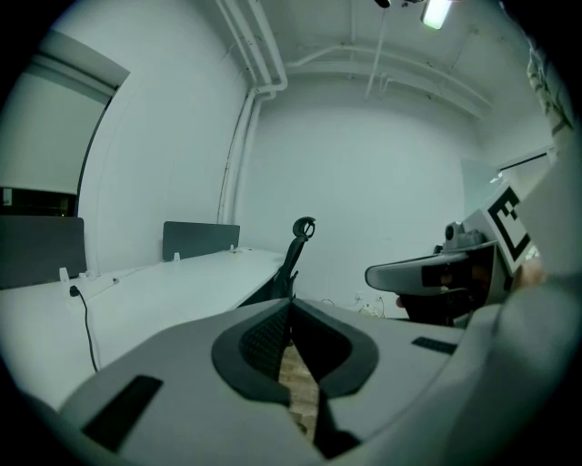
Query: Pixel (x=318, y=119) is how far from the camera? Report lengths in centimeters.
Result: 144.0
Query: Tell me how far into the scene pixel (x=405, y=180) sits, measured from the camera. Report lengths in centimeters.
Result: 131.3
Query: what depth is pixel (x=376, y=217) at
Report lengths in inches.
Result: 54.5
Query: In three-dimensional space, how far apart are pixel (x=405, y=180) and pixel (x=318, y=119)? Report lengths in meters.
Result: 1.296
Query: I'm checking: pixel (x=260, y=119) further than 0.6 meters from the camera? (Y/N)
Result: Y
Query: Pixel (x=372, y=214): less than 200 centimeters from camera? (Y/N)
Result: Y
